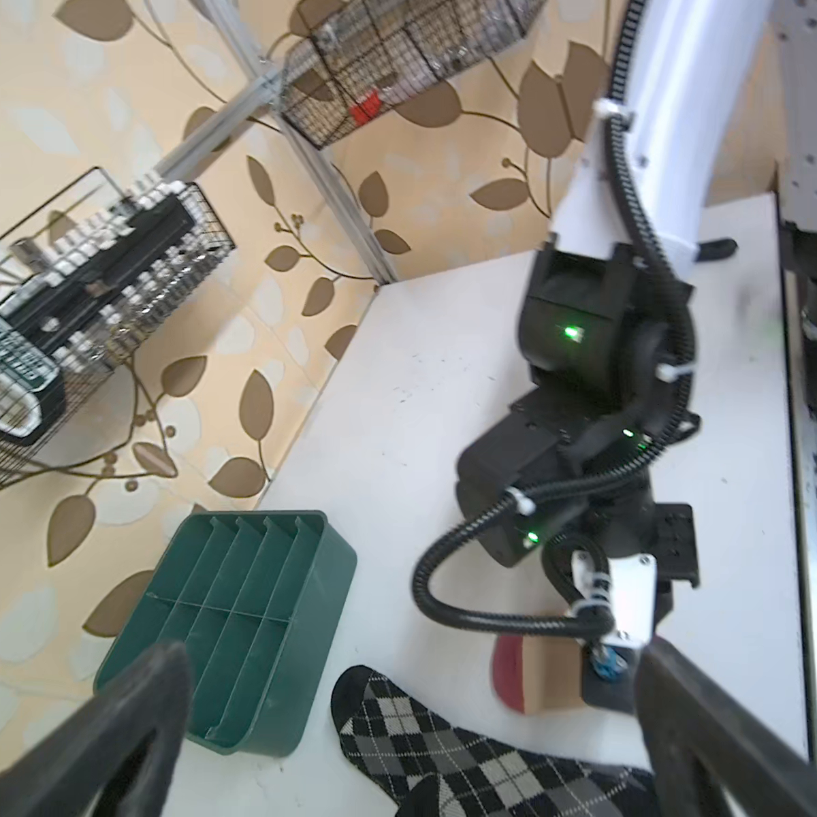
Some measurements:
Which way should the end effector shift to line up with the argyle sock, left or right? right
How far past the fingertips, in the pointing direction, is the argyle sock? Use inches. 5.9 inches
